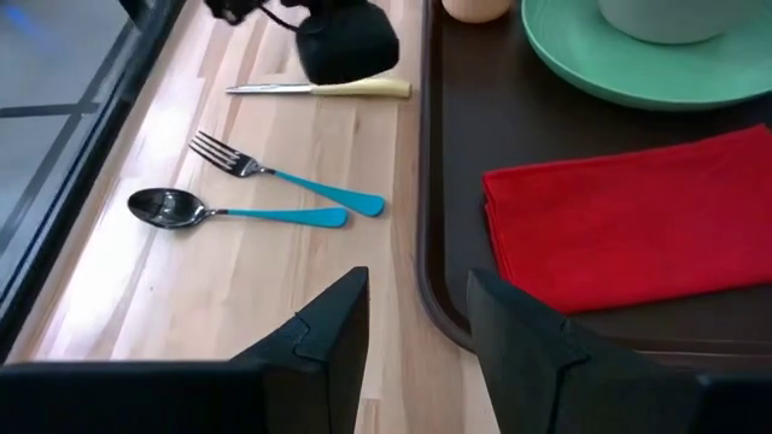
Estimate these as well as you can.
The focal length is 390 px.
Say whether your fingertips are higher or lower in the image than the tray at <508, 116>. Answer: lower
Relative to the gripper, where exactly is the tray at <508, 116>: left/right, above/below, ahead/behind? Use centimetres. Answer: right by 10.1 cm, up by 2.3 cm, forward by 28.1 cm
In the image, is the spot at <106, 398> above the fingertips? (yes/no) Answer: no
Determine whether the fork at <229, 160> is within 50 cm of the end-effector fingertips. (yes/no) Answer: yes
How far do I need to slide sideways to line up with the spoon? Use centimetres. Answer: left by 21.2 cm
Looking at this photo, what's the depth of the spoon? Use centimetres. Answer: 34.9 cm
